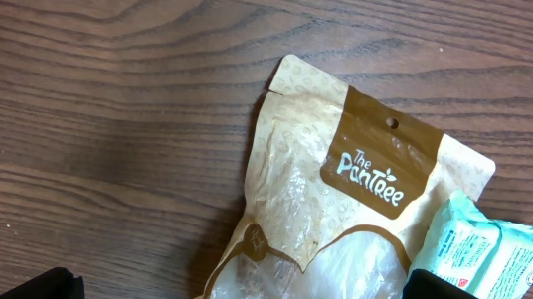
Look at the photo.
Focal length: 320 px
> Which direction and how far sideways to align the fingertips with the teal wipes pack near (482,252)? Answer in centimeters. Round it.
right by 14 cm
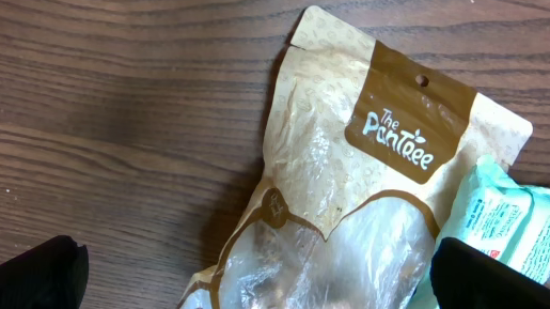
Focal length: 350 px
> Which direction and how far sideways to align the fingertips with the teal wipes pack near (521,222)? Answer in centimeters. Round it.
right by 15 cm
